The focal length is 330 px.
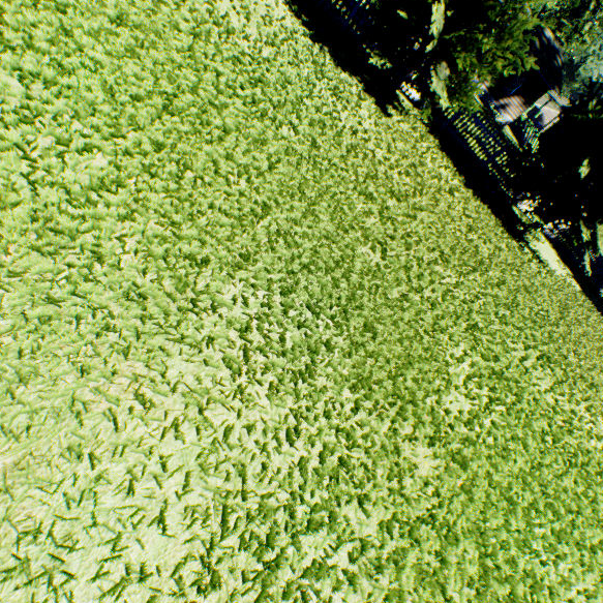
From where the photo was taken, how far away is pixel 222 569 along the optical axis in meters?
2.05

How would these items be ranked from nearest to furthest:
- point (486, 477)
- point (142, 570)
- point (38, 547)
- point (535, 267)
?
point (38, 547)
point (142, 570)
point (486, 477)
point (535, 267)

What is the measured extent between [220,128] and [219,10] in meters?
3.64

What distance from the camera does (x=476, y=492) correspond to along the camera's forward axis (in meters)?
3.77

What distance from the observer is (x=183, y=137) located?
3.81 metres

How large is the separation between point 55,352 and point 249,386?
1.35 m

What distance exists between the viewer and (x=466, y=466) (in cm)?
390

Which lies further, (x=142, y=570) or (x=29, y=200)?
(x=29, y=200)

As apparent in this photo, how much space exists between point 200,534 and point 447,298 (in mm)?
5218

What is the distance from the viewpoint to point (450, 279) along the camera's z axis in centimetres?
646

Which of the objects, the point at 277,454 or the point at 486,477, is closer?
the point at 277,454

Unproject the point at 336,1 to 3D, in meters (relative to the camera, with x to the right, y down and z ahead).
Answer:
(1.06, -8.96, 10.06)

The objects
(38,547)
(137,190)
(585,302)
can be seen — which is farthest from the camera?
(585,302)

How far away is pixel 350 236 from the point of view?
477 cm

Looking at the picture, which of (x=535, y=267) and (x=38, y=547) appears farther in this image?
(x=535, y=267)

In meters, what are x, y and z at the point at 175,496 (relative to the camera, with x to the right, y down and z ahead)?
(-0.82, 1.28, 2.15)

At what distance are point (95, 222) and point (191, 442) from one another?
188cm

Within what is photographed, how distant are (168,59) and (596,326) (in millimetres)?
16634

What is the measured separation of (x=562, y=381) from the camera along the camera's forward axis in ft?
24.5

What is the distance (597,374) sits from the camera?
943 centimetres

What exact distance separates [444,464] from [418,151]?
8335mm

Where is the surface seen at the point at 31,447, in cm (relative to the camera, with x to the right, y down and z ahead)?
(-152, 82, 187)

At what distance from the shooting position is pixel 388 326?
4353 millimetres
